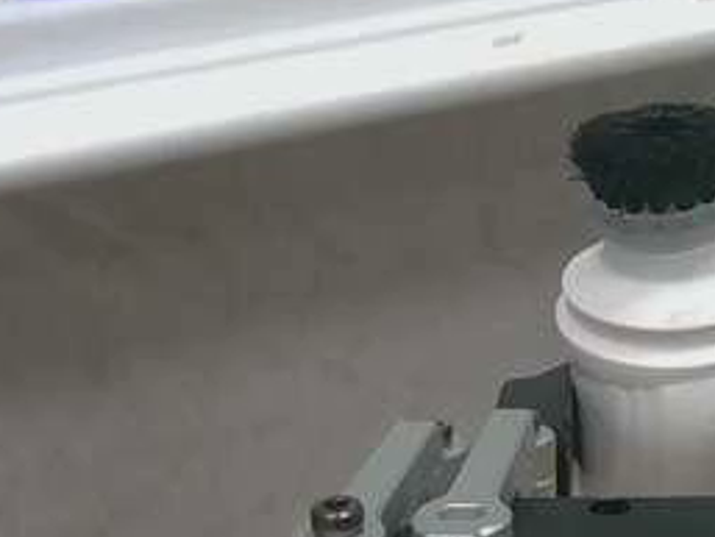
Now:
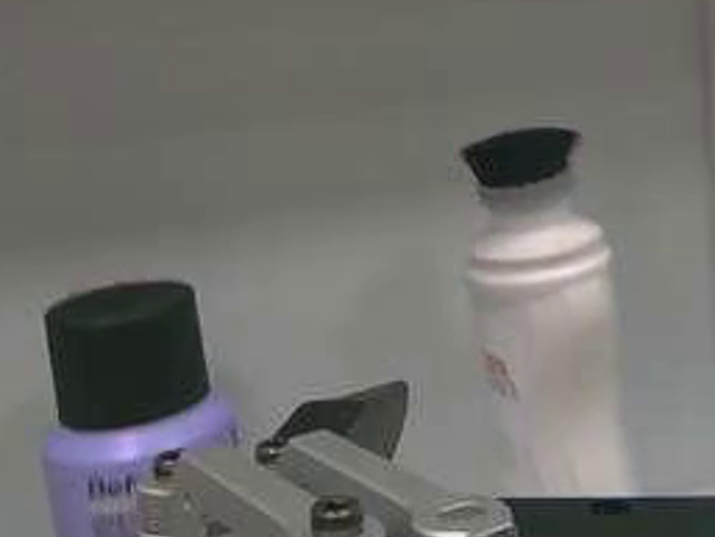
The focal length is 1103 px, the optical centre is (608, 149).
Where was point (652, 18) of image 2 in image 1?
out of view
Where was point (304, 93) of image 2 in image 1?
out of view
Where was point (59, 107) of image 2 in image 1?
out of view
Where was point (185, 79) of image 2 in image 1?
out of view
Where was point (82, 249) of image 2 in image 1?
out of view
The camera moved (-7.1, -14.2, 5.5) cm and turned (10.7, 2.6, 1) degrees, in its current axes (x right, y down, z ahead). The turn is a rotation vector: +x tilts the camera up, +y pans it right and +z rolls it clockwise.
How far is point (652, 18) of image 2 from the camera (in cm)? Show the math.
In image 1: out of view, so can't triangulate
Estimated depth ≈ 37.5 cm
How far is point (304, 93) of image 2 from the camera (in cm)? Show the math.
In image 1: out of view, so can't triangulate
Estimated depth ≈ 33.3 cm
